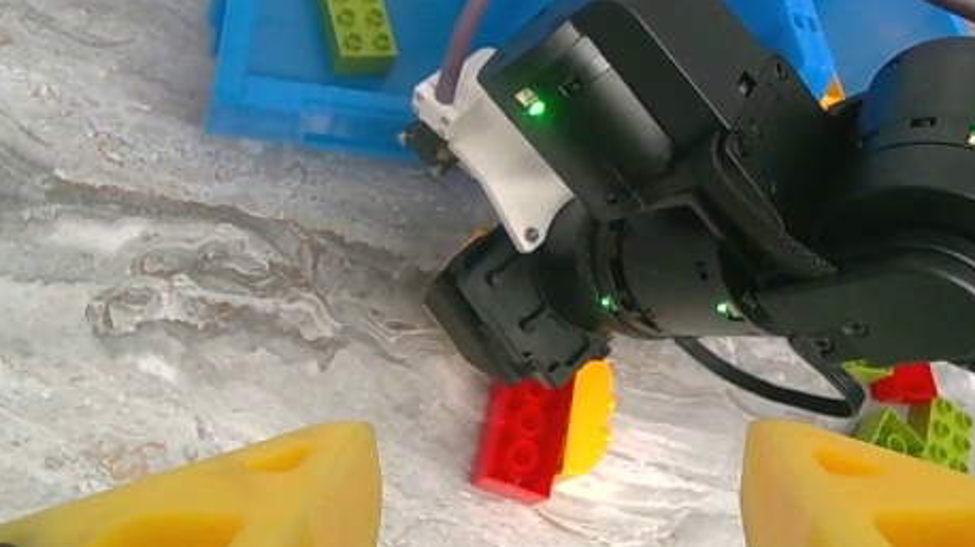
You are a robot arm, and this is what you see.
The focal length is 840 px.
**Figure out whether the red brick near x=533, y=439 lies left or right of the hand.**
left

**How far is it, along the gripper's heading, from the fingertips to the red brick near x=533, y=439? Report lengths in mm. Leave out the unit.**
216

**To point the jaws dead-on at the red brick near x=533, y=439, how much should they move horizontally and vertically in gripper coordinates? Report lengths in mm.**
left: 11, down: 208

